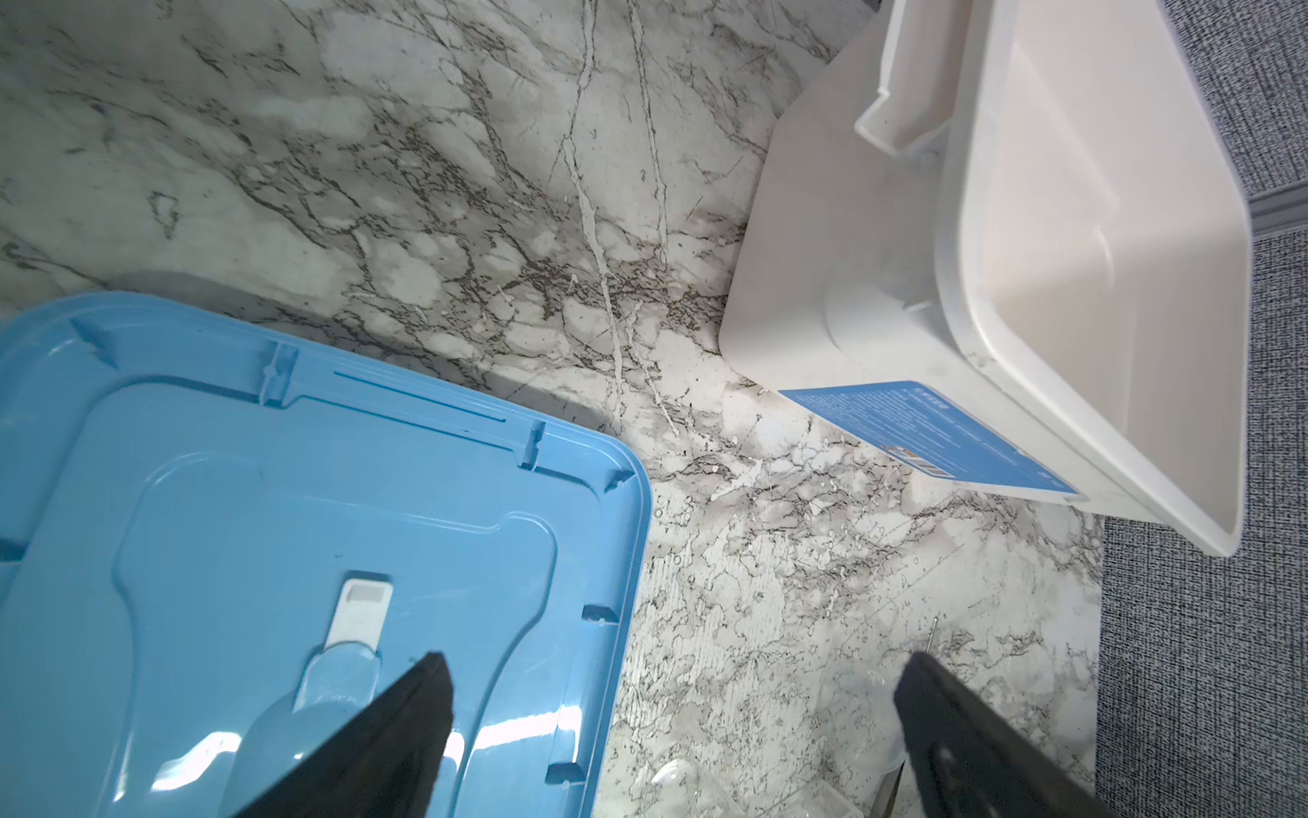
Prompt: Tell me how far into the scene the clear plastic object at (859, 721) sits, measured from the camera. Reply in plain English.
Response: The distance from the camera to the clear plastic object at (859, 721) is 14.0 inches.

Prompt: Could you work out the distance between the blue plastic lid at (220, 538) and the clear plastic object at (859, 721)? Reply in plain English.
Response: The clear plastic object at (859, 721) lies at a distance from the blue plastic lid at (220, 538) of about 16.0 inches.

